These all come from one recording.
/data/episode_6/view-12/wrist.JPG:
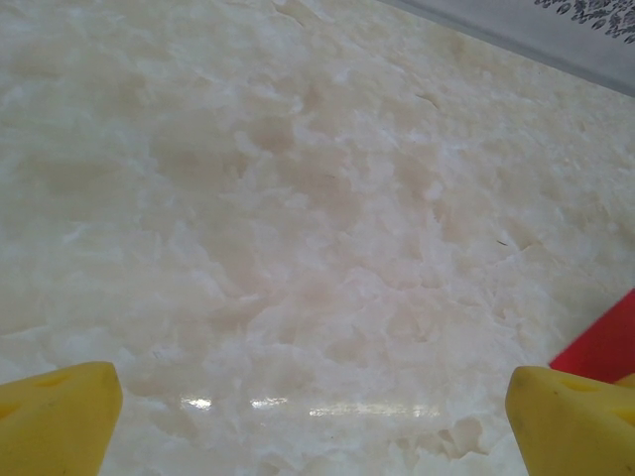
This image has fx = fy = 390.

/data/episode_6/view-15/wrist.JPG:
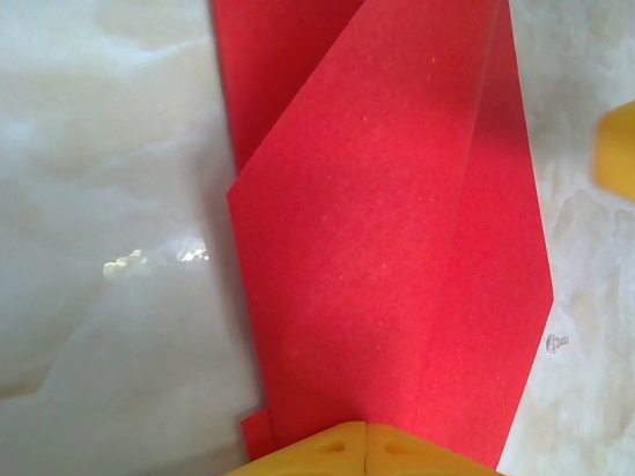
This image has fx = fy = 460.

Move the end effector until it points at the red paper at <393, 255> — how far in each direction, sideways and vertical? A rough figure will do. Move 1 cm right and 4 cm up.
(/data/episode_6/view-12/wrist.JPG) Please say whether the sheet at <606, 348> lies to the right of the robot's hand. Yes.
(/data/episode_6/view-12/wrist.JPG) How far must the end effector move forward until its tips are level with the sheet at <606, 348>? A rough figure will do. Around 17 cm to go.
